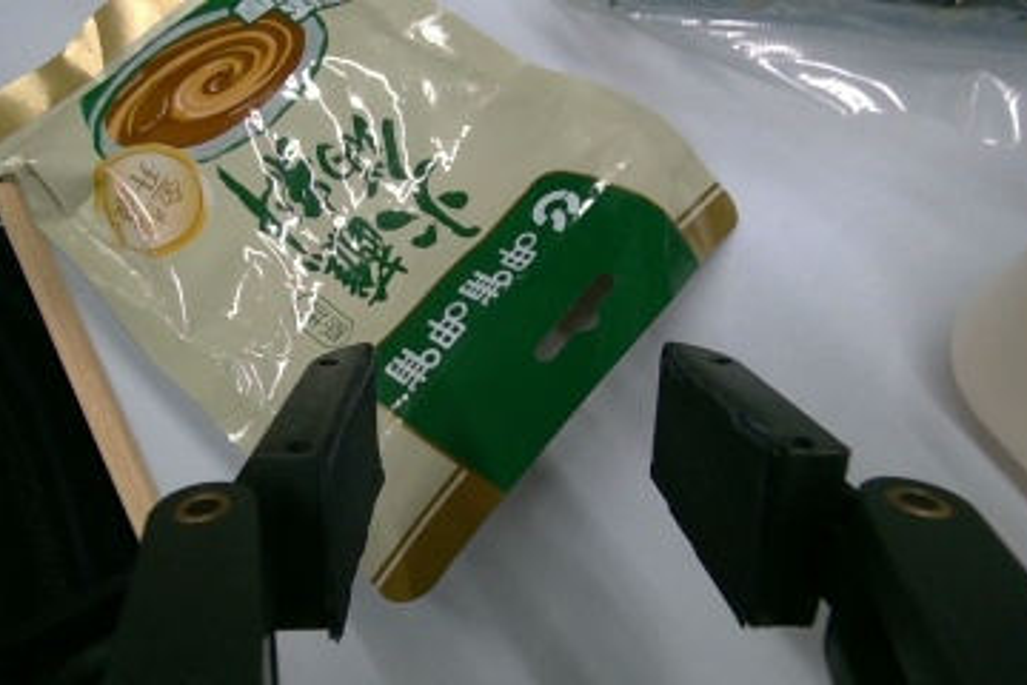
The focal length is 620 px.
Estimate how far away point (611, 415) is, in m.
0.14
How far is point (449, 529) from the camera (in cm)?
12.8
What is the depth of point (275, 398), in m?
0.15
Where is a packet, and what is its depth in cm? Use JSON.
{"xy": [315, 178], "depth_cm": 16.1}
